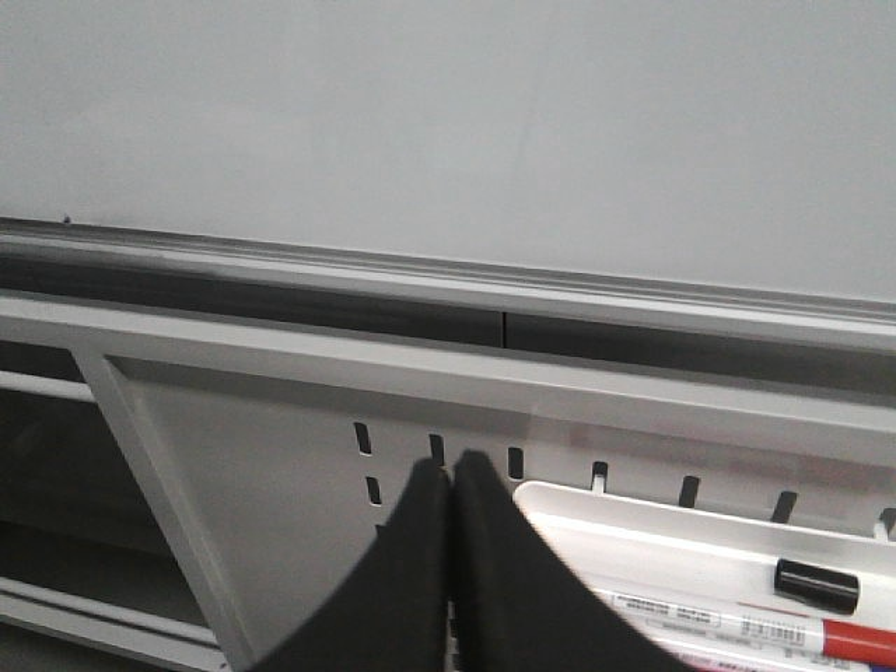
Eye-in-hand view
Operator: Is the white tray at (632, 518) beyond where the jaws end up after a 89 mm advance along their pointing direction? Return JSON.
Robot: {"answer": true}
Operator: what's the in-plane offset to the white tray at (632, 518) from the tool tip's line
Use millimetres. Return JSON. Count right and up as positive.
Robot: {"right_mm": 87, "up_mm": -133}
